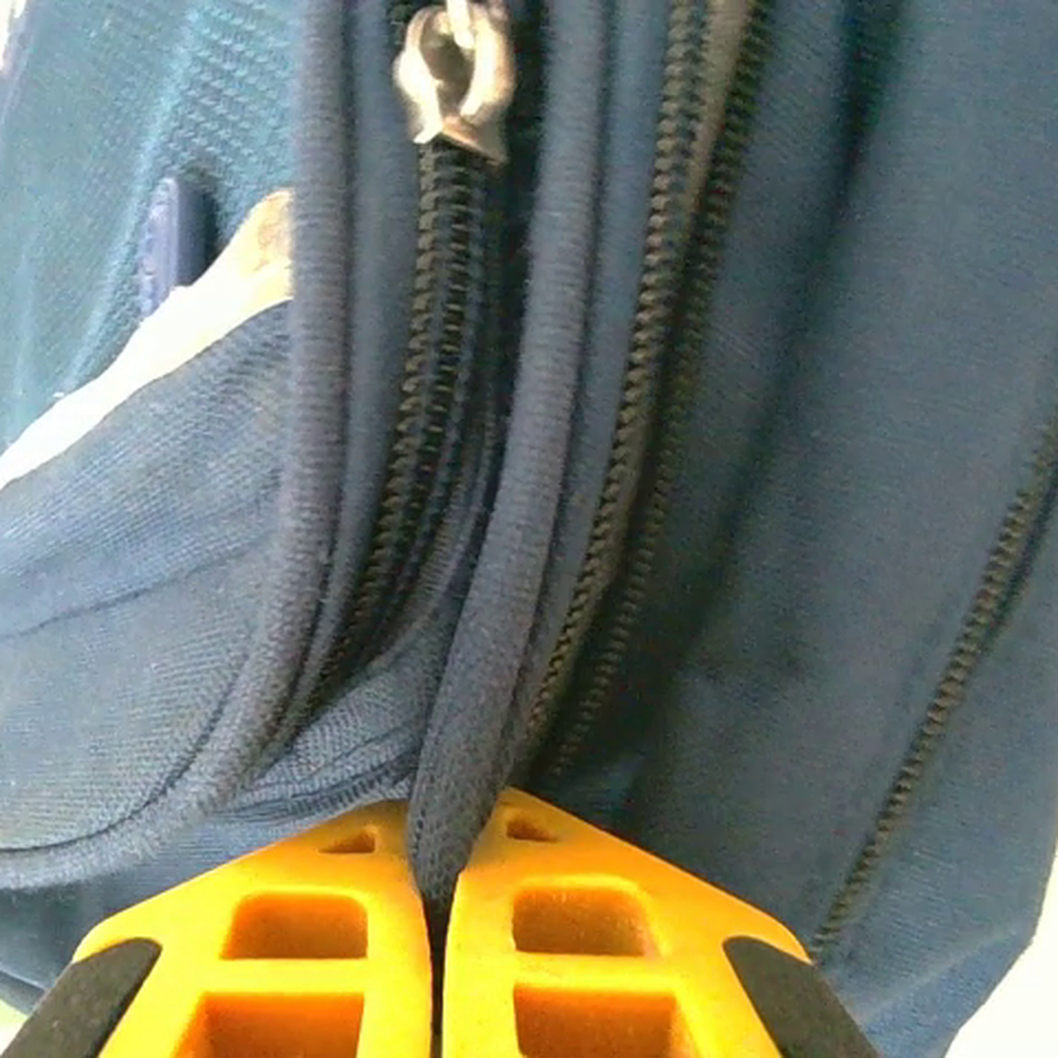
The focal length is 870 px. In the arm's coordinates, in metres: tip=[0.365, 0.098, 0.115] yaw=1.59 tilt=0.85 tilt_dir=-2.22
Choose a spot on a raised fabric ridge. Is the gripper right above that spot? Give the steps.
Raised fabric ridge: at (499, 642)
Where the gripper would land: (546, 799)
Offset right in the image: about 0.017 m (measured in the arm's xy plane; from this camera angle, the point appears left of the landing spot)
Offset up in the image: about 0.024 m
Image right, in the arm's axes = (cos(yaw), sin(yaw)) = (cos(1.59), sin(1.59)) = (-0.019, 1.000)
Image up, in the arm's axes = (-sin(yaw), cos(yaw)) = (-1.000, -0.019)
Move = offset right * image right + offset up * image up = 0.017 * (-0.019, 1.000) + 0.024 * (-1.000, -0.019) = (-0.024, 0.017) m
New position = tip + move = (0.365, 0.098) + (-0.024, 0.017) = (0.341, 0.115) m
Length of the move = sqrt((-0.024)^2 + 0.017^2) = 0.029 m
Lined up (within 0.02 m)? 0.029 >= 0.02, so no
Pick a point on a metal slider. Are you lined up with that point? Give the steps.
Metal slider: at (457, 76)
Where the gripper would land: (546, 799)
Offset right in the image: about 0.017 m (measured in the arm's xy plane; from this camera angle, the point appears left of the landing spot)
Offset up in the image: about 0.071 m
Image right, in the arm's axes = (cos(yaw), sin(yaw)) = (cos(1.59), sin(1.59)) = (-0.019, 1.000)
Image up, in the arm's axes = (-sin(yaw), cos(yaw)) = (-1.000, -0.019)
Move = offset right * image right + offset up * image up = 0.017 * (-0.019, 1.000) + 0.071 * (-1.000, -0.019) = (-0.071, 0.016) m
New position = tip + move = (0.365, 0.098) + (-0.071, 0.016) = (0.294, 0.114) m
Length of the move = sqrt((-0.071)^2 + 0.016^2) = 0.073 m
Lined up (within 0.02 m)? 0.073 >= 0.02, so no
